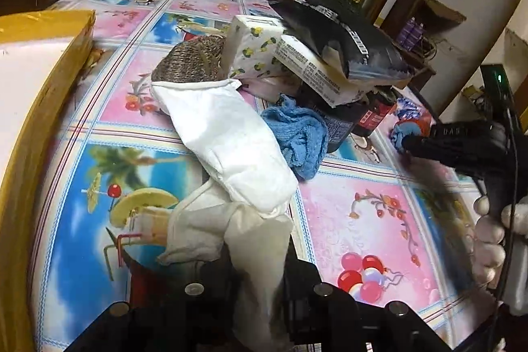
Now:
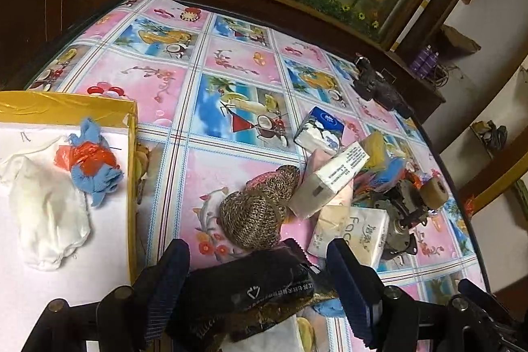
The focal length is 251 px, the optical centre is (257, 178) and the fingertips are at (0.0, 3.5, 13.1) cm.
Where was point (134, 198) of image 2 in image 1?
[79, 75]
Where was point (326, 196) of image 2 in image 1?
[244, 32]
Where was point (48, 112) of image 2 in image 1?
[25, 30]
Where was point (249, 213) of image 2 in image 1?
[175, 55]
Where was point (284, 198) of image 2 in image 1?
[210, 50]
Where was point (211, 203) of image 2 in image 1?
[148, 78]
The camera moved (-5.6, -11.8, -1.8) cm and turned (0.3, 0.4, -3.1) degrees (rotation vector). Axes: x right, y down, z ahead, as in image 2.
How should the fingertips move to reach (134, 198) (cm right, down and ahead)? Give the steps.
Same point in image 1: (79, 75)
Lens distortion: too large to triangulate
Depth ≈ 18.2 cm
Right of the camera ≈ -9.8 cm
Down from the camera ≈ 1.6 cm
From the fingertips = (right, down, depth) − fingertips = (-9.8, 1.6, 18.2) − (0.0, 3.5, 13.1) = (-9.8, -1.9, 5.1) cm
Between the fingers? no
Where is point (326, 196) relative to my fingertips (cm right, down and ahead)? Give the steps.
Same point in image 1: (244, 32)
Lens distortion: too large to triangulate
Depth ≈ 18.2 cm
Right of the camera = (x − centre x) × depth ÷ focal length = (326 − 257) × 18.2 ÷ 251 = 5.0 cm
Down from the camera = (y − centre y) × depth ÷ focal length = (196 − 178) × 18.2 ÷ 251 = 1.3 cm
From the fingertips = (right, down, depth) − fingertips = (5.0, 1.3, 18.2) − (0.0, 3.5, 13.1) = (5.0, -2.2, 5.1) cm
Between the fingers? no
